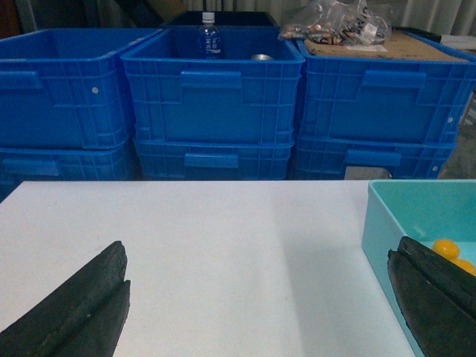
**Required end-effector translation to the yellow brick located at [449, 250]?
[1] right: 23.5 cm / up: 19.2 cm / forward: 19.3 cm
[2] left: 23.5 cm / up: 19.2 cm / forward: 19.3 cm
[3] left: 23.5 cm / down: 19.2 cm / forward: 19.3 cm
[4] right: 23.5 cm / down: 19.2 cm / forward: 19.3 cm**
4

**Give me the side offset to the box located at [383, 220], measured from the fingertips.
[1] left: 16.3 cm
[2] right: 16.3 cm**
2

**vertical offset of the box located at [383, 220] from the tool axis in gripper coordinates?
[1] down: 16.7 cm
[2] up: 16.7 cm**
1

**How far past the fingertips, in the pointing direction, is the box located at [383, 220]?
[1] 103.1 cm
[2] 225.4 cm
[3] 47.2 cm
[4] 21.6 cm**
4

